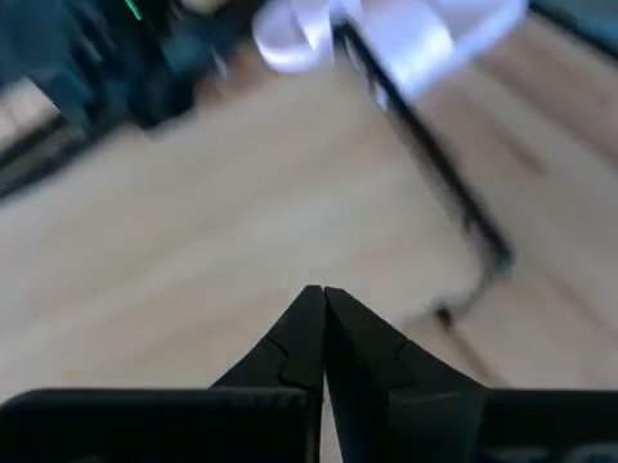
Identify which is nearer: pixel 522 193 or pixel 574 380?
pixel 574 380

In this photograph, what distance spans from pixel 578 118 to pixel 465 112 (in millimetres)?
110

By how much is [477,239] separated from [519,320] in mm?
159

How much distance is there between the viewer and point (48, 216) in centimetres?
30.7

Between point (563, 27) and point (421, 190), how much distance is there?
36.8 centimetres

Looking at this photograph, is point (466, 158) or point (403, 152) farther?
point (466, 158)

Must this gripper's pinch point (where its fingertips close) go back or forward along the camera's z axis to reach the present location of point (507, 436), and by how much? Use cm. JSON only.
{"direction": "back", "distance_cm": 7.3}

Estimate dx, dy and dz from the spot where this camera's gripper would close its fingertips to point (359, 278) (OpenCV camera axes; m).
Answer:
(0.025, 0.008, 0.141)

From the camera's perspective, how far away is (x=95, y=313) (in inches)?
10.57

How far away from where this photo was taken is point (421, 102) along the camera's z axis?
0.47m

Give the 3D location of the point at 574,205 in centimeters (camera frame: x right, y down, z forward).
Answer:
(24.9, -2.5, 40.0)

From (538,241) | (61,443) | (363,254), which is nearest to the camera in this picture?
(61,443)

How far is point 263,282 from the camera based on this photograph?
0.850ft

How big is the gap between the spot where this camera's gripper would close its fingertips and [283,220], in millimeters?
169

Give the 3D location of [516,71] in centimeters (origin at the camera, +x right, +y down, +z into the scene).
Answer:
(22.9, -17.7, 46.9)

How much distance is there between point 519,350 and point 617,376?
0.07 metres

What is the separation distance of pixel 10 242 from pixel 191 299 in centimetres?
15.9

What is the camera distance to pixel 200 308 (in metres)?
0.26

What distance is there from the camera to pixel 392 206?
26.7cm

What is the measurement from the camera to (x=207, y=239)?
0.28m

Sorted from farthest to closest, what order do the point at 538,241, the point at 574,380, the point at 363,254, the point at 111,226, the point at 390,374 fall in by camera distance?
the point at 538,241, the point at 574,380, the point at 111,226, the point at 363,254, the point at 390,374

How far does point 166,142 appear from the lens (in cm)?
31.8

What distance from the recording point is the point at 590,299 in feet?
1.20

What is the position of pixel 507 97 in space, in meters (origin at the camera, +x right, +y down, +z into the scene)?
(0.214, -0.145, 0.458)

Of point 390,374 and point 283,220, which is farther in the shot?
point 283,220

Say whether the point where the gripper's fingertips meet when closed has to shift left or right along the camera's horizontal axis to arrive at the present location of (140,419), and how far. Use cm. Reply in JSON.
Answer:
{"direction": "left", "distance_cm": 2.0}

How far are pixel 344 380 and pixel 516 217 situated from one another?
0.38 meters
